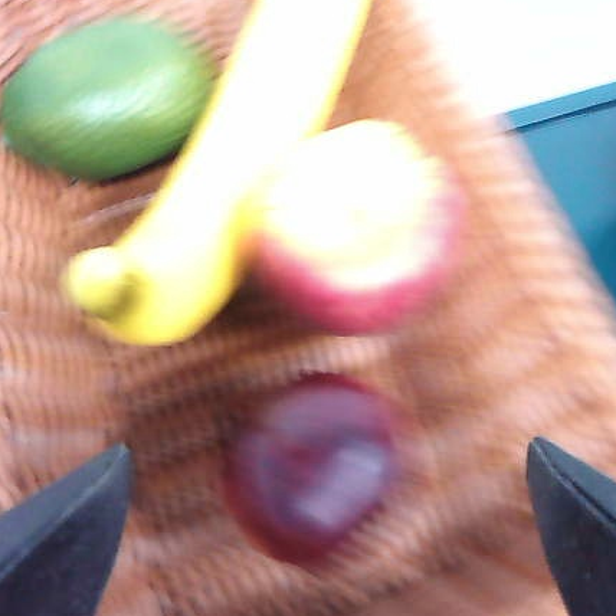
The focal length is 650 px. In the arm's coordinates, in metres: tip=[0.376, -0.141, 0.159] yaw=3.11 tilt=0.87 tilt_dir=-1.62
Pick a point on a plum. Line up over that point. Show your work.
Plum: pixel (313, 464)
Going straight down, the gripper lands at: (330, 529)
Gap right in the image ≈ -0.006 m
Gap up in the image ≈ 0.016 m
Image right, in the arm's axes = (cos(yaw), sin(yaw)) = (cos(3.11), sin(3.11)) = (-1.000, 0.032)
Image up, in the arm's axes = (-sin(yaw), cos(yaw)) = (-0.032, -1.000)
Move = gap right × image right + gap up × image up = -0.006 × (-1.000, 0.032) + 0.016 × (-0.032, -1.000) = (0.005, -0.016) m
Target = tip + move = (0.376, -0.141) + (0.005, -0.016) = (0.381, -0.157) m
Distance to move = √(0.005² + (-0.016)²) = 0.017 m
Lined up to begin with (within 0.02 m)? 0.017 < 0.02, so yes
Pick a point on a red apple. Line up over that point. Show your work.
Red apple: pixel (357, 231)
Going straight down, the gripper lands at: (330, 529)
Gap right in the image ≈ 0.008 m
Gap up in the image ≈ 0.086 m
Image right, in the arm's axes = (cos(yaw), sin(yaw)) = (cos(3.11), sin(3.11)) = (-1.000, 0.032)
Image up, in the arm's axes = (-sin(yaw), cos(yaw)) = (-0.032, -1.000)
Move = gap right × image right + gap up × image up = 0.008 × (-1.000, 0.032) + 0.086 × (-0.032, -1.000) = (-0.011, -0.086) m
Target = tip + move = (0.376, -0.141) + (-0.011, -0.086) = (0.365, -0.227) m
Distance to move = √((-0.011)² + (-0.086)²) = 0.087 m
Lined up to begin with (within 0.02 m)? 0.087 ≥ 0.02, so no
